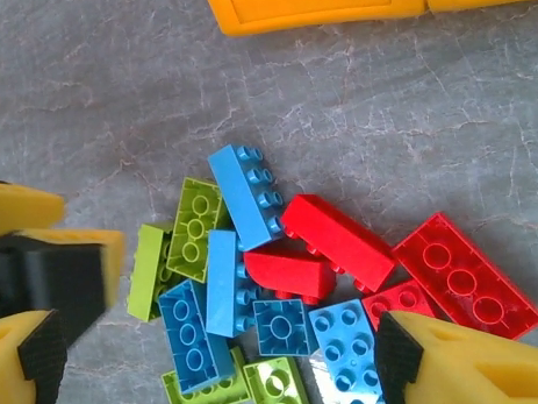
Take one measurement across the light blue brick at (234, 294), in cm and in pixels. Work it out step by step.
Actual size ≈ 6.2 cm
Edge pixels: (234, 232), (234, 337)
Size in the image = 337 - 232 = 105 px
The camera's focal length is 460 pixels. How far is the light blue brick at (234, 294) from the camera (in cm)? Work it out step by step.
Distance = focal length * actual size / size in the image = 460 * 6.2 / 105 = 27.2 cm
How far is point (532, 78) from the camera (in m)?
0.229
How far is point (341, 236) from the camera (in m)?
0.242
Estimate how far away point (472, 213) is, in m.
0.238
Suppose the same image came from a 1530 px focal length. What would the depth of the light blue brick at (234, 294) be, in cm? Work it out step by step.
Distance = focal length * actual size / size in the image = 1530 * 6.2 / 105 = 90.3 cm
